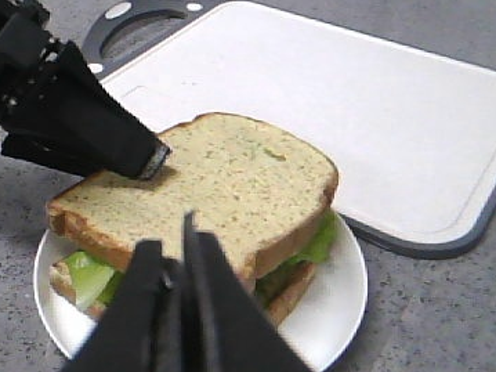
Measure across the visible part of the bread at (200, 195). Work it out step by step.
Actual size ≈ 13.0 cm
Edges: (86, 178), (321, 214)
Size in the image = sqrt((321 - 86)^2 + (214 - 178)^2) = 238 px
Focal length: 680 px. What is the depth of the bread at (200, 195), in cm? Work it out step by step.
Distance = focal length * actual size / size in the image = 680 * 13.0 / 238 = 37.1 cm
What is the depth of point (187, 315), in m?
0.094
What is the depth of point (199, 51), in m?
0.608
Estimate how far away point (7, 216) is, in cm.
44.3
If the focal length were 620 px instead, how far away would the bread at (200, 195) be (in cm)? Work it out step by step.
Distance = focal length * actual size / size in the image = 620 * 13.0 / 238 = 33.9 cm
